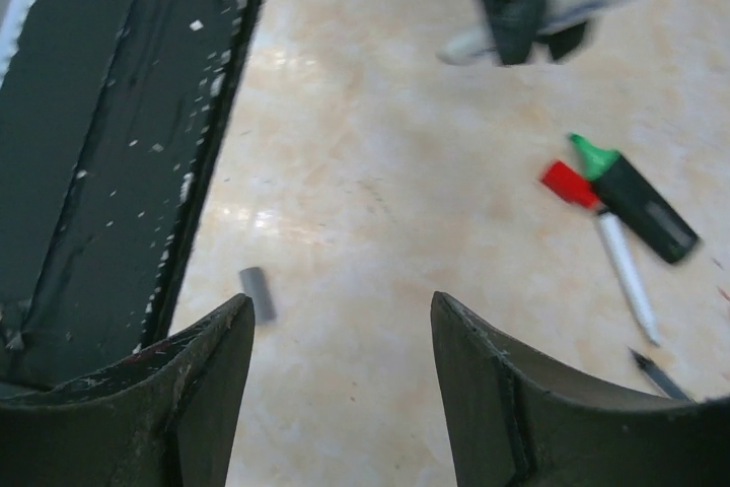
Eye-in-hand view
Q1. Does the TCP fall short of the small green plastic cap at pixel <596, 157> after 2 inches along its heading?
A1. Yes

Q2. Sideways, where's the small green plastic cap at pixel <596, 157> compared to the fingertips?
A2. 14.5 centimetres right

